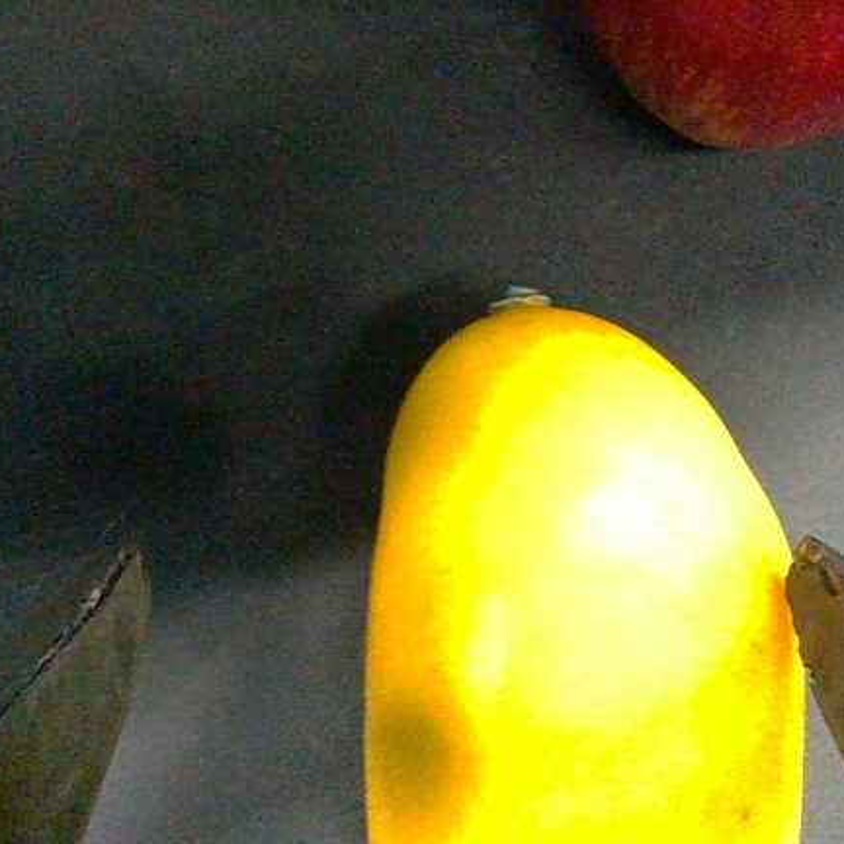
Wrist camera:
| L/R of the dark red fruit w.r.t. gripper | Right |
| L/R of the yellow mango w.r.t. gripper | Right |
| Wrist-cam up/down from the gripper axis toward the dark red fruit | Up |
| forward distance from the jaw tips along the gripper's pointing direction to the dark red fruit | 4.3 cm |
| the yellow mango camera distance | 8.9 cm |
